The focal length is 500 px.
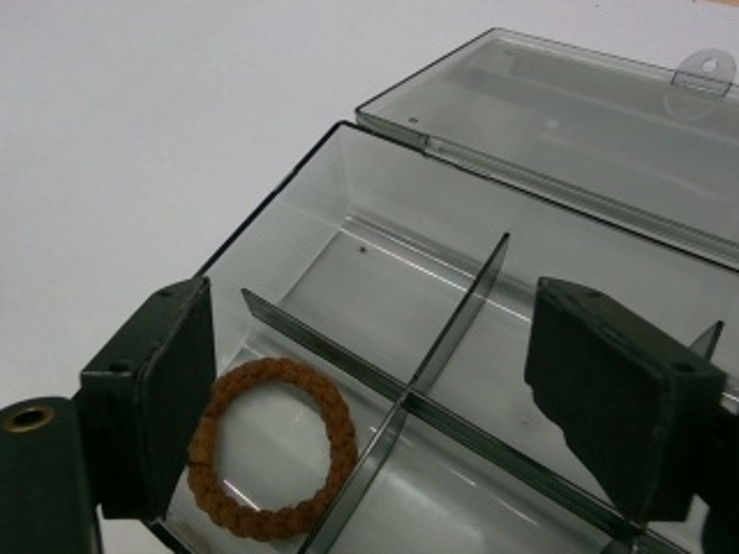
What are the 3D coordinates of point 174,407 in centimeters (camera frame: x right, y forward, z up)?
(-3.0, 7.5, -2.0)

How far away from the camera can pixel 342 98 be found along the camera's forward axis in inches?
9.30

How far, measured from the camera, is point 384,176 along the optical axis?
172 millimetres

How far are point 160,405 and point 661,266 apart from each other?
0.414 feet

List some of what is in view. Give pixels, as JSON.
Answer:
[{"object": "clear box", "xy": [578, 139]}]

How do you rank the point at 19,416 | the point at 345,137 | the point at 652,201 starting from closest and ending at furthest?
the point at 19,416, the point at 345,137, the point at 652,201

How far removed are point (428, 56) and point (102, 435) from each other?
0.233 m

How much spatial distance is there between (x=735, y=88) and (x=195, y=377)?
0.237 m

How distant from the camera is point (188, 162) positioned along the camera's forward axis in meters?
0.223

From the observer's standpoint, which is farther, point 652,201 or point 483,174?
point 652,201

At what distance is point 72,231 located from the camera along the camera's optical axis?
0.207 metres

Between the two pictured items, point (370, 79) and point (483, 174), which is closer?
point (483, 174)

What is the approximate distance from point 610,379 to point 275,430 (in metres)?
0.104

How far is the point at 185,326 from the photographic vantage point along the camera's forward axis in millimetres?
79

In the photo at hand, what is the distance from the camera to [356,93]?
237 millimetres

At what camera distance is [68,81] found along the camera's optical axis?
267 mm

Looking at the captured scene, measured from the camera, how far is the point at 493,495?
0.139 meters

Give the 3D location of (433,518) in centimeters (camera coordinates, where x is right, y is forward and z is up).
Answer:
(1.7, 13.7, -6.6)
